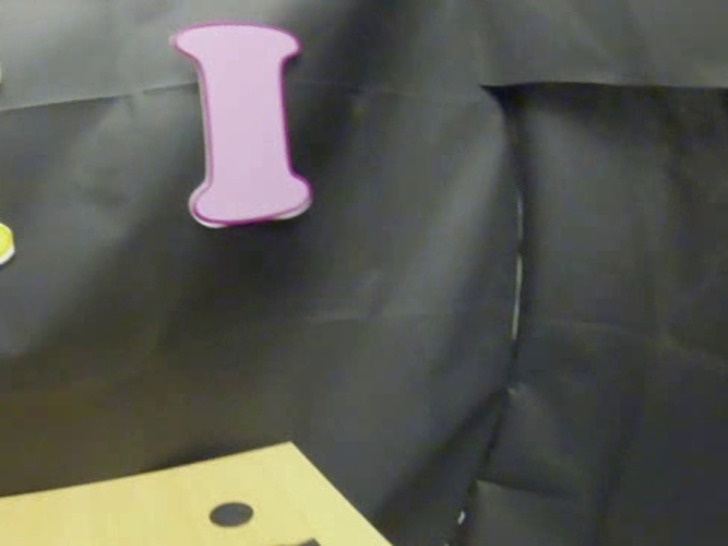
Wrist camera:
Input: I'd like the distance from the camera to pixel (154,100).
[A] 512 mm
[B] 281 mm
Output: [A] 512 mm
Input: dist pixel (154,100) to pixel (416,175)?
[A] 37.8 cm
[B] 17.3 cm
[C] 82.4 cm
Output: [A] 37.8 cm
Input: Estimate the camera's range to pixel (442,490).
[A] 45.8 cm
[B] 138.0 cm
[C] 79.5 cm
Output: [C] 79.5 cm
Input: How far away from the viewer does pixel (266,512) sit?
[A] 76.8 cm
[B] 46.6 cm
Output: [B] 46.6 cm
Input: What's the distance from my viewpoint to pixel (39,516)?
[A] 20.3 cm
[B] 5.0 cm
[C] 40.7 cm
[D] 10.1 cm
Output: [C] 40.7 cm
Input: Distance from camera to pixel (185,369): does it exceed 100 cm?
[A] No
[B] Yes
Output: [A] No
